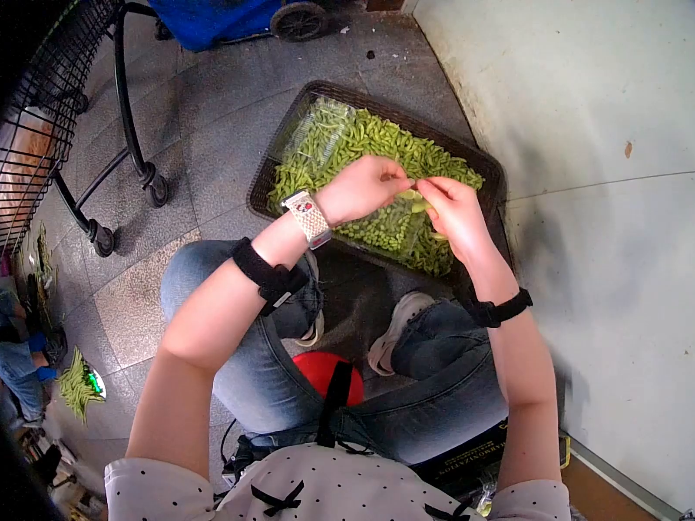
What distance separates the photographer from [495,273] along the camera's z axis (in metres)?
0.256

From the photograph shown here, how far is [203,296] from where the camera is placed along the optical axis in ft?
0.723

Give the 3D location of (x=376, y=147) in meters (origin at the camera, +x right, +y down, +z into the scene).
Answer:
(0.070, -0.302, 0.667)

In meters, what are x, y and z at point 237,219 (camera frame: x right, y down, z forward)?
(-0.314, -0.115, 0.707)

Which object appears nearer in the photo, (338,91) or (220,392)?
(220,392)

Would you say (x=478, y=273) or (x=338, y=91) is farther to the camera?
(x=338, y=91)

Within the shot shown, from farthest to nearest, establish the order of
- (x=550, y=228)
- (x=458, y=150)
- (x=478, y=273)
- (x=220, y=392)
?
(x=458, y=150), (x=550, y=228), (x=220, y=392), (x=478, y=273)

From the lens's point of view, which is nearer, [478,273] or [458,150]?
[478,273]

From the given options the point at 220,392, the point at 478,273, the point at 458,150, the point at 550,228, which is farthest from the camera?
the point at 458,150

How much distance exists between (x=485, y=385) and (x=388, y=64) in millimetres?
941

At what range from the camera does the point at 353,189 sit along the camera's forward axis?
0.803 ft

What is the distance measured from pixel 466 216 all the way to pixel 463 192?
0.107 feet

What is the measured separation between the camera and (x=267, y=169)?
62.2cm

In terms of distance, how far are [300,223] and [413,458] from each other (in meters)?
0.450

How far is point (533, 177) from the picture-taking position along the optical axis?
57.0cm

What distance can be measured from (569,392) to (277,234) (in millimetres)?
962

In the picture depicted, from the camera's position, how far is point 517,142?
1.879ft

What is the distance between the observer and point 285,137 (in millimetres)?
632

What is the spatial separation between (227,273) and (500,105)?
78.0 centimetres

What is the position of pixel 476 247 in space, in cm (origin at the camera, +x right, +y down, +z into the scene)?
(13.9, -1.5, 26.4)

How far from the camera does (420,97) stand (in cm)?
73.0

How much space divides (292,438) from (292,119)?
701 millimetres

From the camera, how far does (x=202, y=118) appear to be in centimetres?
68.9
